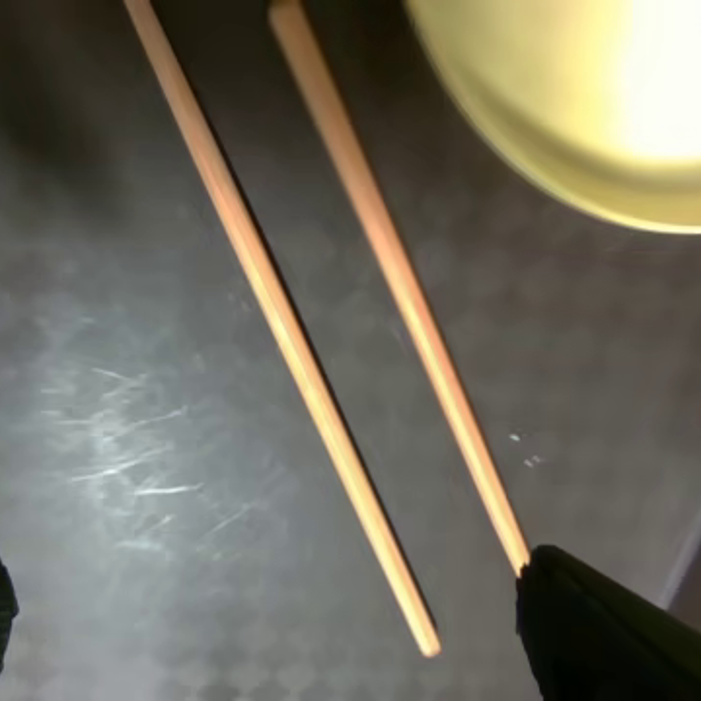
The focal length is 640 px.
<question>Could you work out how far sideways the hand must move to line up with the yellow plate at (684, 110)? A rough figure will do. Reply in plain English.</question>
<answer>Relative to the jaws, the side-to-side position of the yellow plate at (684, 110) is 11 centimetres right.</answer>
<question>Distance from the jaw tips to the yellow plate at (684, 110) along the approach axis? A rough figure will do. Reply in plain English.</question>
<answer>In the pointing direction, the distance still to close between the jaws and the yellow plate at (684, 110) is 11 centimetres.</answer>
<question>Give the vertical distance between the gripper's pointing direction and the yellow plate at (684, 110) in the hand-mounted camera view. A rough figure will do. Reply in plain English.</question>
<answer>Measured in the wrist cam image, the yellow plate at (684, 110)'s vertical distance from the end effector's aim line is 6 centimetres up.</answer>
